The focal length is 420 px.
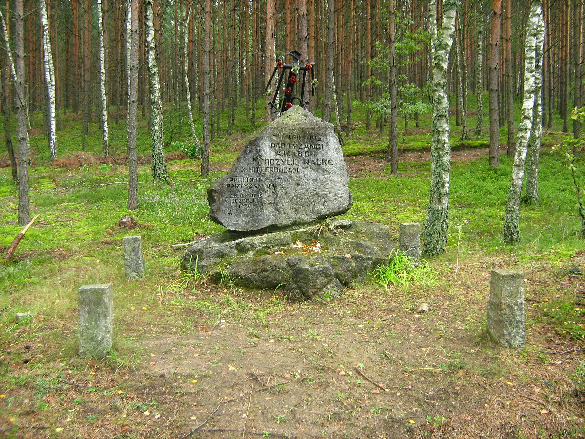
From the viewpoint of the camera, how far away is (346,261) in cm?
669

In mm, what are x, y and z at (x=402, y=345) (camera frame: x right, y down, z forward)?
(1240, 1418, 4730)

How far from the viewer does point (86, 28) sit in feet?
86.2

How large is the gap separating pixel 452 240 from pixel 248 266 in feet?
14.4

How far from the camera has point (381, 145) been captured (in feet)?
72.2

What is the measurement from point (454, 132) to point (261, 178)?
2117 centimetres

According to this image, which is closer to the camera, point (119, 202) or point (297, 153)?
point (297, 153)

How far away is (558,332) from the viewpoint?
14.5 feet

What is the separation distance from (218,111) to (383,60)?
20.8 meters

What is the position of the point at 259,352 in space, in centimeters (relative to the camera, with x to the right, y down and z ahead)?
(-37, 146, 461)

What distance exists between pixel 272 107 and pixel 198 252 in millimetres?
3852

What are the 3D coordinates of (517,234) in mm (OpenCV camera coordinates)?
(4246, 289, 7918)

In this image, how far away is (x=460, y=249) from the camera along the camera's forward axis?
8.17 meters

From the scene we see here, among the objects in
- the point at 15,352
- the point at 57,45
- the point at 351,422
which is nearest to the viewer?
the point at 351,422

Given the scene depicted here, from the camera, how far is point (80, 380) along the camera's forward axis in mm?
3766

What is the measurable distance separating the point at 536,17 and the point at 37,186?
51.6ft

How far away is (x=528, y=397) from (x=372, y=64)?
15781 mm

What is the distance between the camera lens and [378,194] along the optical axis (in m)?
14.0

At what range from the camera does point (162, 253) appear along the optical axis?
8.71 metres

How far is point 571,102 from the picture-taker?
31812 mm

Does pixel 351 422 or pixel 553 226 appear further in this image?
pixel 553 226

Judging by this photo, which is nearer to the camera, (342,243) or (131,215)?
(342,243)

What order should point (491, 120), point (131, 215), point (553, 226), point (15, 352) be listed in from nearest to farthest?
point (15, 352) < point (553, 226) < point (131, 215) < point (491, 120)
